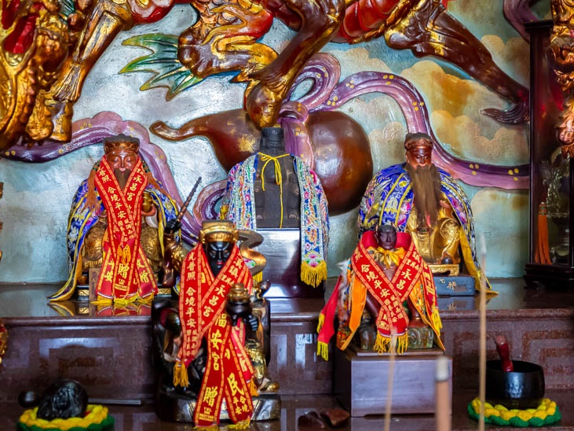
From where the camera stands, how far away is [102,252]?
15.4ft

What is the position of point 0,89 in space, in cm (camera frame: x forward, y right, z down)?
(328, -107, -47)

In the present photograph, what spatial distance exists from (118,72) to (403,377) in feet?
9.66

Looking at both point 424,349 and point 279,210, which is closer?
point 424,349

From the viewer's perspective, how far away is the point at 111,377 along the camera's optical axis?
3.88 meters

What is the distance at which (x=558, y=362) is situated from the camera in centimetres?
413

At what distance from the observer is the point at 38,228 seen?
5484mm

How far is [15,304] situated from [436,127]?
2.92m

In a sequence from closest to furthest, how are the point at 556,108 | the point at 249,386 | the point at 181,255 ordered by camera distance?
the point at 249,386 < the point at 181,255 < the point at 556,108

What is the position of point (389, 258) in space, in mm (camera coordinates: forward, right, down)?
(3747, 435, 181)

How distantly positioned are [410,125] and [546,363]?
2.12 metres

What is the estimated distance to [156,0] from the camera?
536cm

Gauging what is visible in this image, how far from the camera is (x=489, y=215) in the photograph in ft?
19.2

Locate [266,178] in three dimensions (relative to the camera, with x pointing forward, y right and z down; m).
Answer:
(4.88, -0.11, -0.21)

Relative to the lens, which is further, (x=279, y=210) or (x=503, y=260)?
(x=503, y=260)

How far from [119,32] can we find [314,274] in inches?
79.5

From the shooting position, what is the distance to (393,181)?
496 cm

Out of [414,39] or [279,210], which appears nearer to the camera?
[279,210]

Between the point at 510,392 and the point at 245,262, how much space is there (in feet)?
3.91

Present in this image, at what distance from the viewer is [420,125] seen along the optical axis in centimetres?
579

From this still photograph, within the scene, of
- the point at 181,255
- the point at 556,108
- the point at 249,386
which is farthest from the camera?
the point at 556,108

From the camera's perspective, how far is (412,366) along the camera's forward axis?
11.8 feet

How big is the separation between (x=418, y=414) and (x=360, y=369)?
31 centimetres
